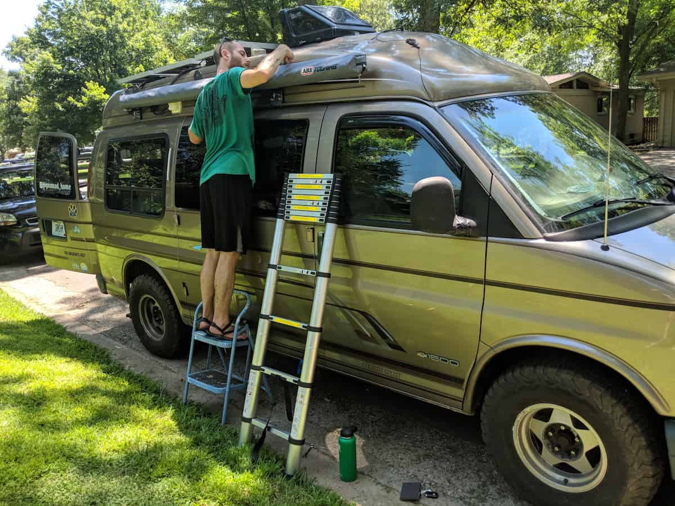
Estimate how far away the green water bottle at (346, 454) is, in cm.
321.9
